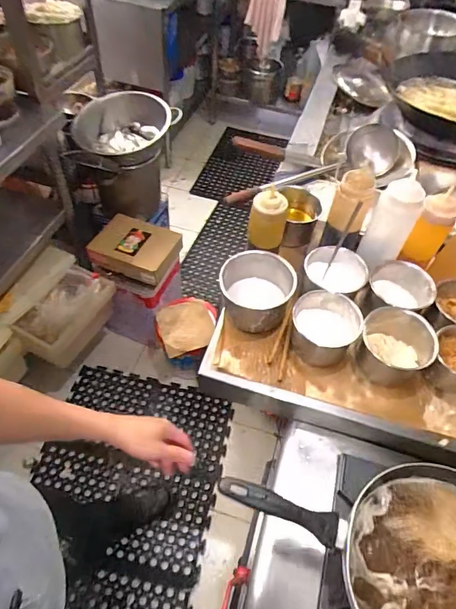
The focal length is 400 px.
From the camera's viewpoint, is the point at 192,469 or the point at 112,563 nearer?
the point at 112,563

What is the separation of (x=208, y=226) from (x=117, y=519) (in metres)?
1.374

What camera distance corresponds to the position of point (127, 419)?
562 mm

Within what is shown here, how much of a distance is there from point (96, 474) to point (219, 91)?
2.249 m

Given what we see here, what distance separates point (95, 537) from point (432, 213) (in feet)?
4.149

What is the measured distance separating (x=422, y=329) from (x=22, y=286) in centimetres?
104.1

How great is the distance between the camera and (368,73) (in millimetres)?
1583

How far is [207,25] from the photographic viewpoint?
88.37 inches

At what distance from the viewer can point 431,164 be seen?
1074 mm

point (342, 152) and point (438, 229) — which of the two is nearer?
point (438, 229)

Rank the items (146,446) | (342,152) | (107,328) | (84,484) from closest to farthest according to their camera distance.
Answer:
(146,446)
(342,152)
(84,484)
(107,328)

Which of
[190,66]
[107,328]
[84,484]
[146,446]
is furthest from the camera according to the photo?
[190,66]

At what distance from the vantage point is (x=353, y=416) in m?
0.693

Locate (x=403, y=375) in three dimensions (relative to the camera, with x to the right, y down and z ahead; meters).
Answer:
(0.312, 0.126, 0.719)

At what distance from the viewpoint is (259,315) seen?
0.729 metres

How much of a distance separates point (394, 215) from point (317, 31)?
2.026 metres

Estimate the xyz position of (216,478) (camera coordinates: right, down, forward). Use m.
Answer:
(-0.040, 0.588, 1.369)

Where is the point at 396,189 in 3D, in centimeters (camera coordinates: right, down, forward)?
(29.1, -19.8, 69.7)

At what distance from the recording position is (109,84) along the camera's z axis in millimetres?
2026

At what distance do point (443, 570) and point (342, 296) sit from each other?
0.431 metres

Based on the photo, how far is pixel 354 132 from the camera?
1.153 meters

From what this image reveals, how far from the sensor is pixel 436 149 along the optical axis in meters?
1.072

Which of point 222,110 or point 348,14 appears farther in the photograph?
point 222,110
